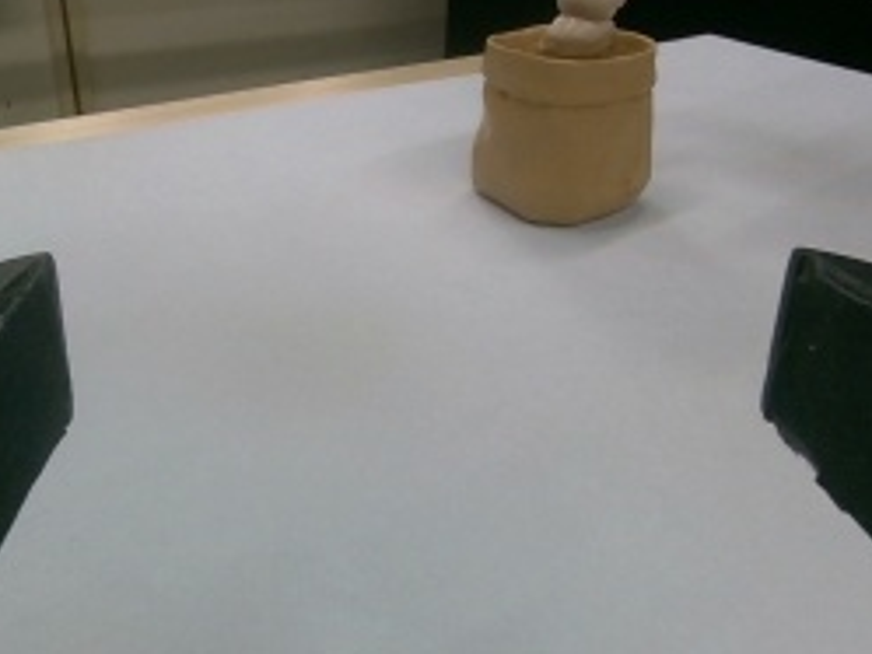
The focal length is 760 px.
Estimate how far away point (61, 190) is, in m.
0.373
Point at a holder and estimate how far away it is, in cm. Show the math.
Pixel: (565, 127)
Edges: (485, 123), (650, 130)
Apparent size = √((650 − 485)² + (130 − 123)²) = 165 px
Real size ≈ 7.4 cm
Distance from the camera = focal length × real size / apparent size = 760 × 7.4 / 165 = 34.1 cm
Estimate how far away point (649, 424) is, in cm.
23.3
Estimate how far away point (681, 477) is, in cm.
21.4
